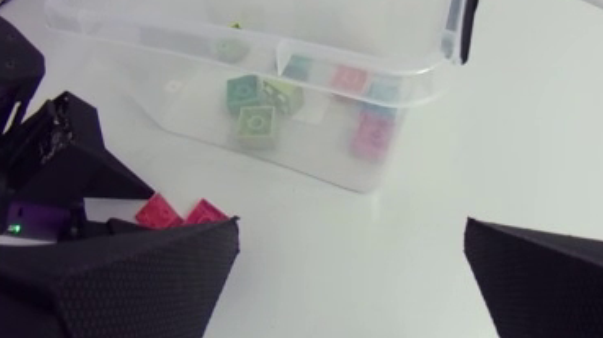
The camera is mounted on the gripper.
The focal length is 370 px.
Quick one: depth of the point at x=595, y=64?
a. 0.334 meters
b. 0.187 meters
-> a. 0.334 meters
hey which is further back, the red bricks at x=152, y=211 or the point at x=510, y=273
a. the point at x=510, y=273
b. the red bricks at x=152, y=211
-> b. the red bricks at x=152, y=211
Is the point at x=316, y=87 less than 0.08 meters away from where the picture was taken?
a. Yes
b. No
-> b. No
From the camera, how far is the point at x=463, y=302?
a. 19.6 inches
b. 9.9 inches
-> b. 9.9 inches
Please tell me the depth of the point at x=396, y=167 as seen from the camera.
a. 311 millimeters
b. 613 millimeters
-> a. 311 millimeters
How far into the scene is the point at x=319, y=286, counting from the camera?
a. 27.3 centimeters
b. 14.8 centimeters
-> a. 27.3 centimeters
